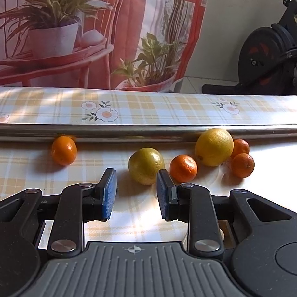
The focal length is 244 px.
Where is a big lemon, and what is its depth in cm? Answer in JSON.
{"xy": [214, 147], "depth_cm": 33.2}
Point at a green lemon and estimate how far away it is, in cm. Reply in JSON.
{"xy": [146, 166], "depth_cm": 29.5}
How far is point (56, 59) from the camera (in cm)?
61.2
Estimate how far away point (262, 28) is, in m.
1.232
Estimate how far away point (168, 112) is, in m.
0.454
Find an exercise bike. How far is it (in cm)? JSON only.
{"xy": [286, 49], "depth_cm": 105.7}
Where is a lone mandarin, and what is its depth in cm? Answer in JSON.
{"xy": [64, 150], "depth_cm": 30.5}
